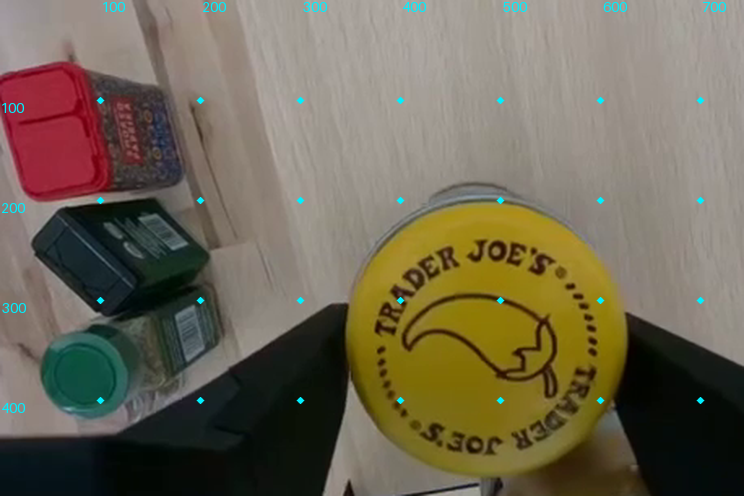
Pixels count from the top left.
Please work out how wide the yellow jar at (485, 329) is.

1.8 in

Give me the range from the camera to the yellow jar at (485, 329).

3.4 in

